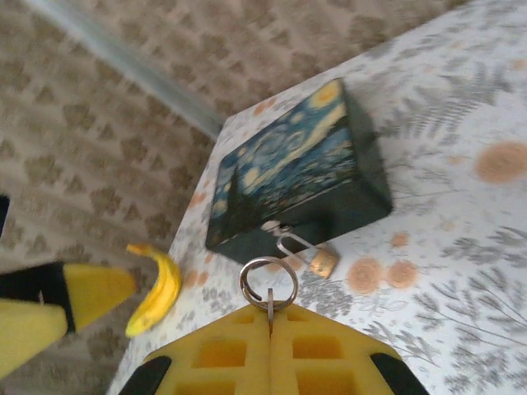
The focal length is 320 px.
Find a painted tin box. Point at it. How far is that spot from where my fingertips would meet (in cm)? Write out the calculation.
Where the fingertips would meet: at (269, 319), depth: about 9.3 cm
Painted tin box: at (308, 173), depth: about 36.2 cm
Ahead = object depth - fingertip depth = 36.2 - 9.3 = 26.9 cm
Right of the fingertips: about 4.7 cm
Down from the fingertips: about -6.3 cm
Distance = sqrt(ahead^2 + right^2 + down^2) = sqrt(26.9^2 + 4.7^2 + (-6.3)^2) = 28.0 cm
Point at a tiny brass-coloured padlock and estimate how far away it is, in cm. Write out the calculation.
Location: (323, 265)
Edge pixels: (278, 236), (333, 268)
Span in the image = sqrt((333 - 278)^2 + (268 - 236)^2) = 64 px
Physical span: about 7.4 cm
Depth = focal length * physical span / span in the image = 320 * 7.4 / 64 = 37.0 cm
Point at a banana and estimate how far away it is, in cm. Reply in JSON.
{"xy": [161, 296], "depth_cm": 59.6}
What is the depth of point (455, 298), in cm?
27.6
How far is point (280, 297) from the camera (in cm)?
42.1
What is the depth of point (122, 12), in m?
0.669
